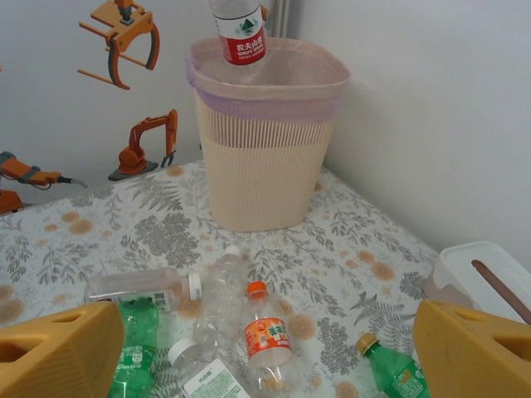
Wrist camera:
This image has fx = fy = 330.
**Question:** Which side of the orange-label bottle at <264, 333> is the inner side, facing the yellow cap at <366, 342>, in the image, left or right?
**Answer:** right

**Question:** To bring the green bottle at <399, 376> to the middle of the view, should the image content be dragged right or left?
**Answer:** left

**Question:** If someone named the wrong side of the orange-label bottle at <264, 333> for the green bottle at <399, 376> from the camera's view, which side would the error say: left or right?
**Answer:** left

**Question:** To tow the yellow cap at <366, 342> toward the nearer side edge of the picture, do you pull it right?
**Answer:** yes

